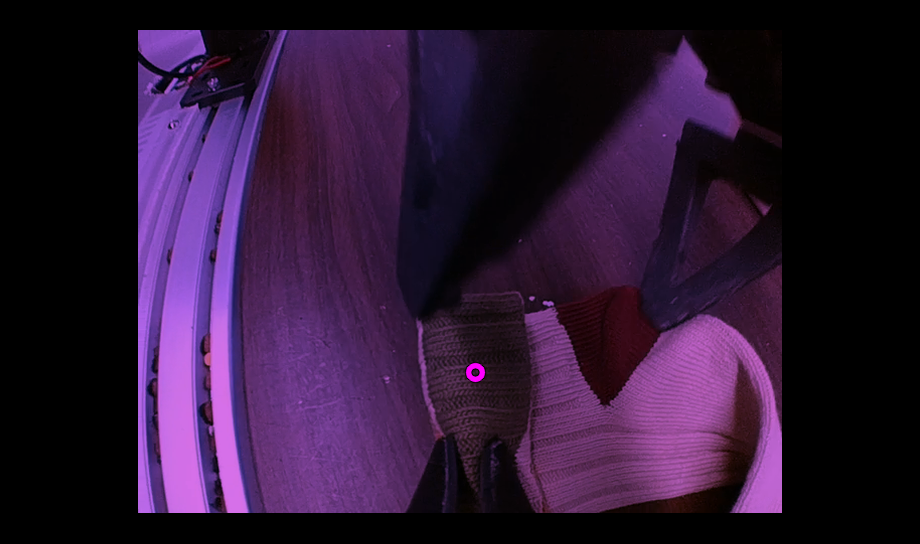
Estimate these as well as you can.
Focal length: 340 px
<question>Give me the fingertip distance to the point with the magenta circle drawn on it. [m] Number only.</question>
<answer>0.026</answer>
